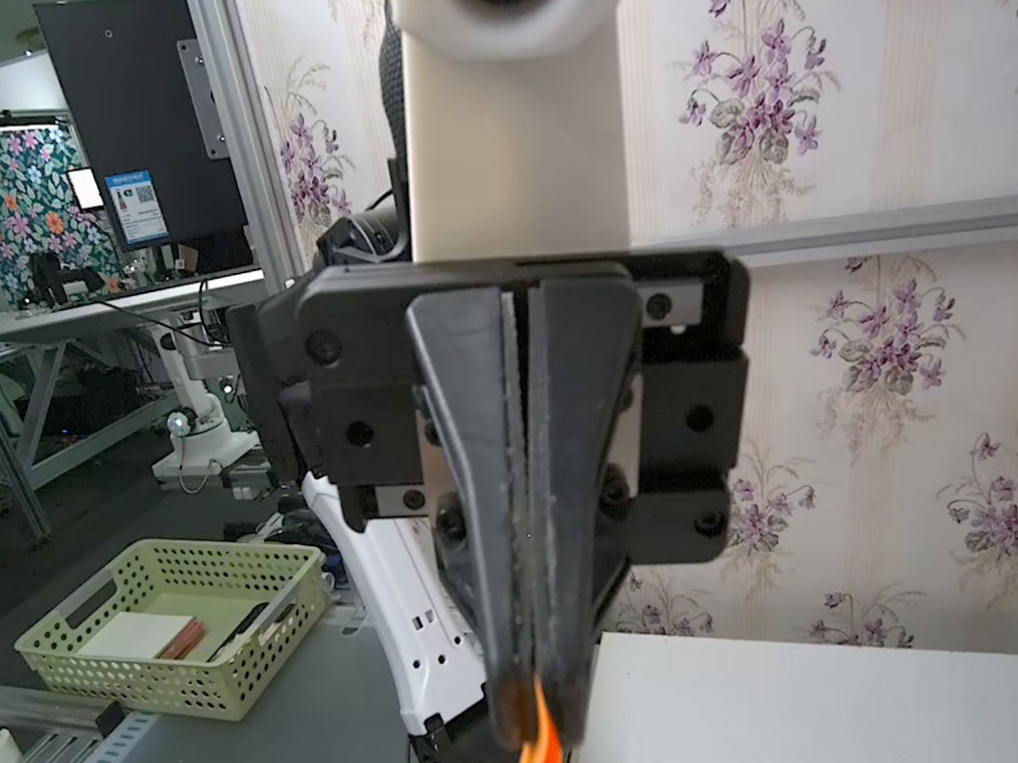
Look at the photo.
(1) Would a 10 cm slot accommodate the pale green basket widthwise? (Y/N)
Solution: N
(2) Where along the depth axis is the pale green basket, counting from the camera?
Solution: 92.4 cm
